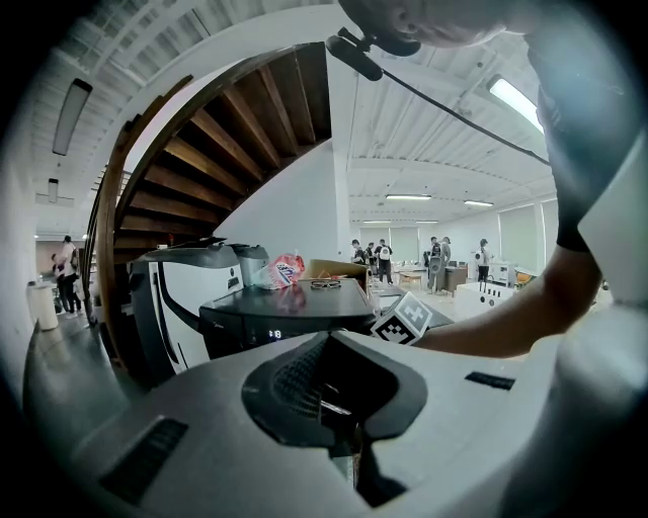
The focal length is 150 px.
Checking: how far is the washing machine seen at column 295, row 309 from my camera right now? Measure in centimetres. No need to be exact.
The camera is 46 cm from the washing machine seen at column 295, row 309.

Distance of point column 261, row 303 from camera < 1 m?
yes

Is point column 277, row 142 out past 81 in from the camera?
no

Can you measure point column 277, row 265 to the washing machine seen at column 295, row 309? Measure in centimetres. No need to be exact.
34 cm or so.

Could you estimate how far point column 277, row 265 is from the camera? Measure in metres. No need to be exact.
Point column 277, row 265 sits about 0.75 m away.

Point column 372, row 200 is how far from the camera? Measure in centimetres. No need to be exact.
Roughly 401 cm.

